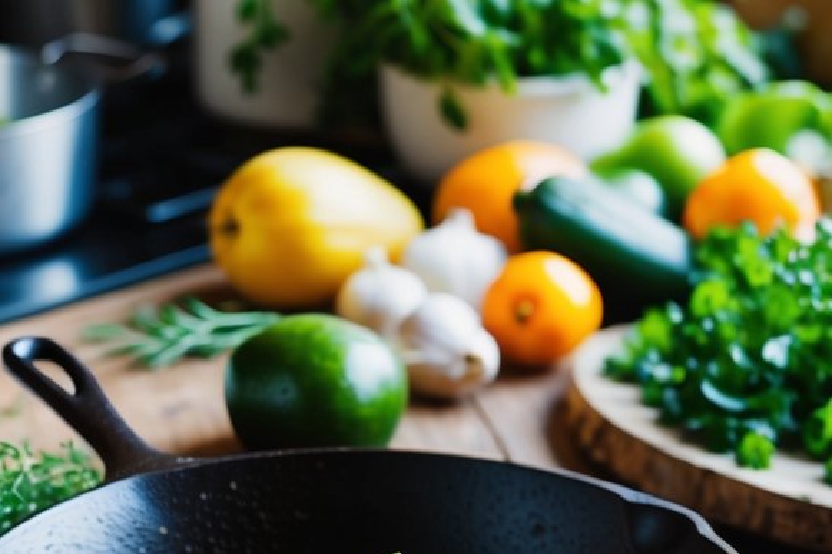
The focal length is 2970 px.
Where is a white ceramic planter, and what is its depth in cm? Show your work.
Location: (506, 115)
Opposite edges: (384, 126), (637, 105)
Size in the image = sqrt((637 - 384)**2 + (126 - 105)**2) = 254 px
True size ~ 16.3 cm
Depth = focal length * true size / size in the image = 2970 * 16.3 / 254 = 190.6 cm
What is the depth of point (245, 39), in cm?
204.0
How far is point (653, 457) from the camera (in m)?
1.595
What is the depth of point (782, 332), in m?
1.616
